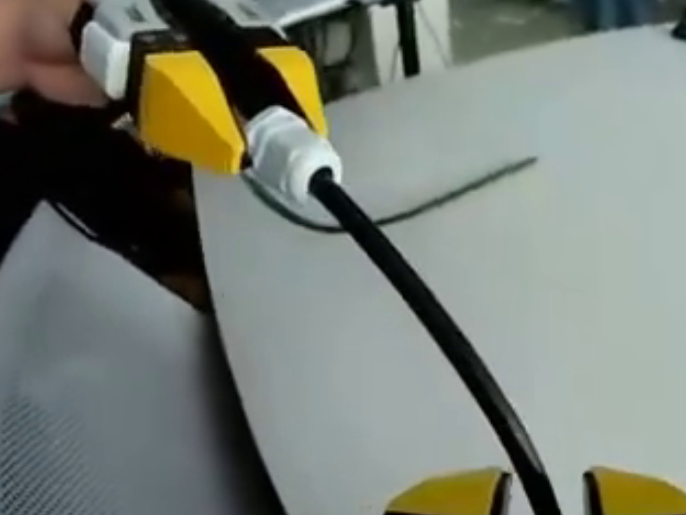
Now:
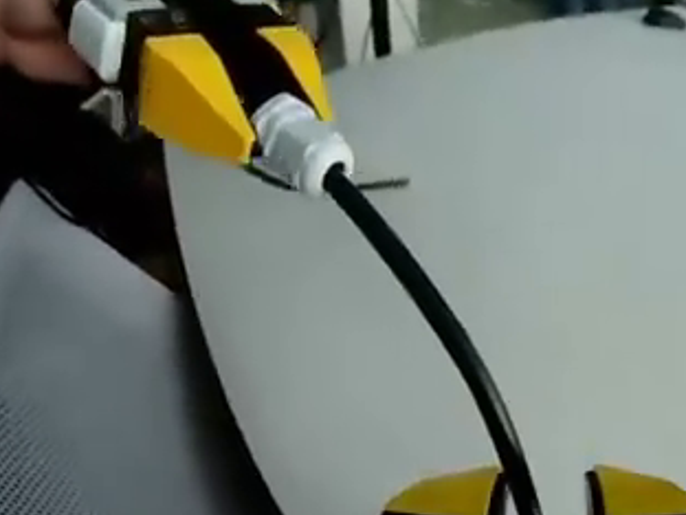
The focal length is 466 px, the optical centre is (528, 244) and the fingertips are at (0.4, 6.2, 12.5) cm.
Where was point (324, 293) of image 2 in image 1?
[345, 314]
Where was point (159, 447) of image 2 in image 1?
[176, 456]
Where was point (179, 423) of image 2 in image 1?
[198, 433]
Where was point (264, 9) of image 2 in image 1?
[266, 32]
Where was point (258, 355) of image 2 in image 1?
[277, 372]
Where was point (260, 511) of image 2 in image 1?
out of view
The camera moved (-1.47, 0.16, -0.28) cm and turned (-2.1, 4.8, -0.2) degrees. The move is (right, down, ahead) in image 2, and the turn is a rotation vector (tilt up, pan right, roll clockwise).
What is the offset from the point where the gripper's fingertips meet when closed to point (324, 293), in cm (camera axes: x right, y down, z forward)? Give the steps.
Same point in image 1: (345, 314)
Lens distortion: too large to triangulate
Depth ≈ 32.1 cm
Right of the camera ≈ -15.1 cm
Down from the camera ≈ 3.7 cm
From the fingertips = (right, down, depth) - fingertips = (-15.1, 3.7, 32.1) - (0.4, 6.2, 12.5) = (-15.5, -2.5, 19.6) cm
Would closing now pinch that exact spot? no
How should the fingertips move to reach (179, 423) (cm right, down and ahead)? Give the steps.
Same point in image 1: (198, 433)
Lens distortion: too large to triangulate
Depth ≈ 22.6 cm
Right of the camera ≈ -23.0 cm
Down from the camera ≈ 11.8 cm
From the fingertips = (right, down, depth) - fingertips = (-23.0, 11.8, 22.6) - (0.4, 6.2, 12.5) = (-23.4, 5.6, 10.1) cm
Would closing now pinch that exact spot? no
